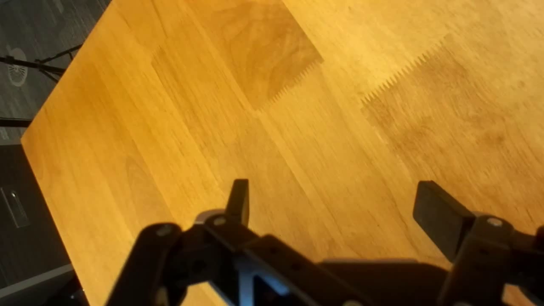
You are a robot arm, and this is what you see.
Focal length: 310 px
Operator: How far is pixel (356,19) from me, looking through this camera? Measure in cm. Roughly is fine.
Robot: 23 centimetres
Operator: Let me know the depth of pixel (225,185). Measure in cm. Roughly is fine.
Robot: 31 centimetres
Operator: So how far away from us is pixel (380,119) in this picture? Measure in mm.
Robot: 234 millimetres
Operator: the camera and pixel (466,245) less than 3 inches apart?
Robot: no
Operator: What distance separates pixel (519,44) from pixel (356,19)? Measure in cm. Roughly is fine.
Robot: 10 centimetres
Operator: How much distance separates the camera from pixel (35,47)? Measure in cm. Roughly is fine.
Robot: 175 centimetres
